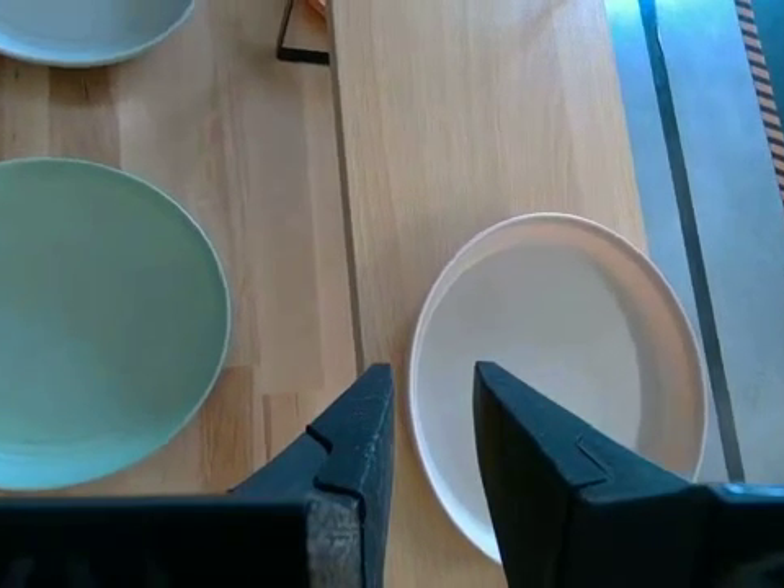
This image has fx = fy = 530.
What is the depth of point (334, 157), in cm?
43.1
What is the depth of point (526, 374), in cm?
29.1
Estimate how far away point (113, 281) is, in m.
0.349
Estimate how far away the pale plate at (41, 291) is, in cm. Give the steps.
Physical size: about 19.7 cm
Edges: (42, 159), (42, 487)
Size in the image = 487 - 159 = 328 px
Distance from the camera = focal length * physical size / size in the image = 530 * 19.7 / 328 = 31.8 cm
